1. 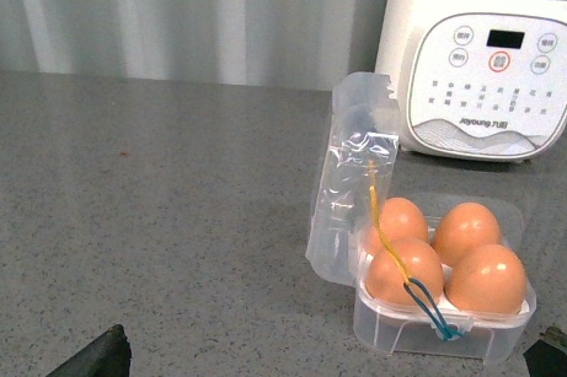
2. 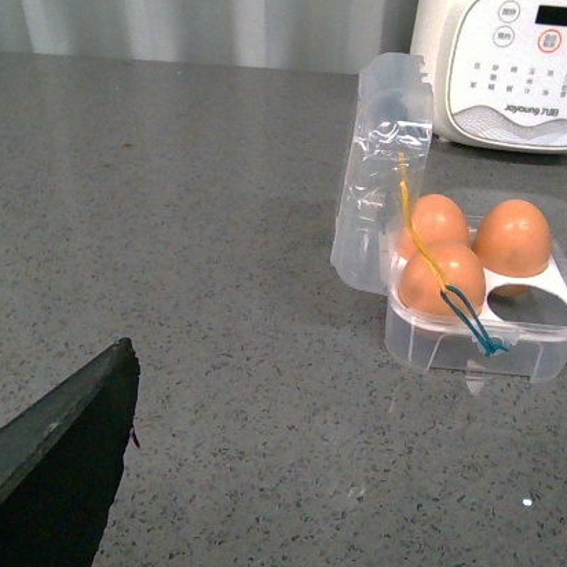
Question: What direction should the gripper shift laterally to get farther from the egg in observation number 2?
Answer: left

